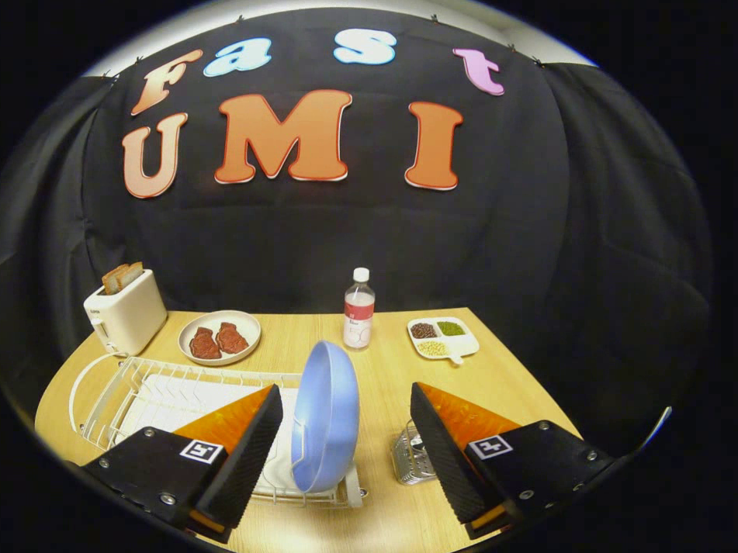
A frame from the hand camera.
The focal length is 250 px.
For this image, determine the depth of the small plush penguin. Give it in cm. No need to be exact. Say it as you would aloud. Not in this picture
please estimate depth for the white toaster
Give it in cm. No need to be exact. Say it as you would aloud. Thirty-four centimetres
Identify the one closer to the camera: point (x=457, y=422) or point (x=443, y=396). Point (x=457, y=422)
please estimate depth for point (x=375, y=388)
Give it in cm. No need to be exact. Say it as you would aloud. Forty centimetres
